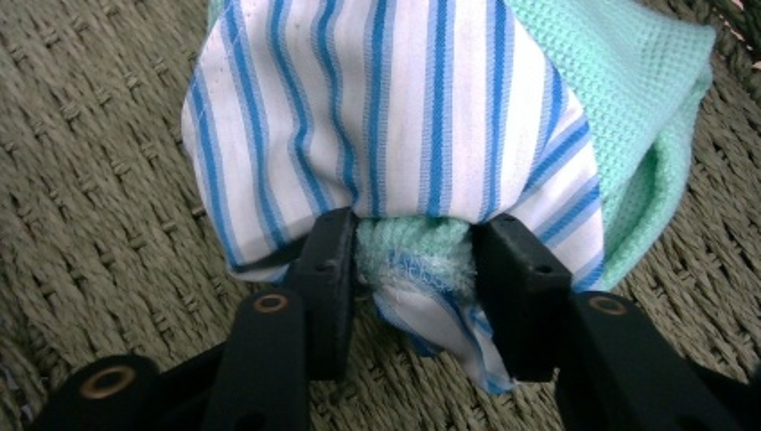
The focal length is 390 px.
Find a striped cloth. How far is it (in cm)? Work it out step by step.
Location: (390, 108)
Opposite edges: (185, 145), (591, 145)
Size in pixels = 591 - 185 = 406 px
Real size ~ 10.3 cm
Distance = focal length * real size / size in pixels = 390 * 10.3 / 406 = 9.9 cm
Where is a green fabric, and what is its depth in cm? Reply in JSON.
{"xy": [627, 54], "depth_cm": 11.1}
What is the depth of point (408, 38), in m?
0.093
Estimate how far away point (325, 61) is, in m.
0.092
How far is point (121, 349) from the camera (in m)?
0.123
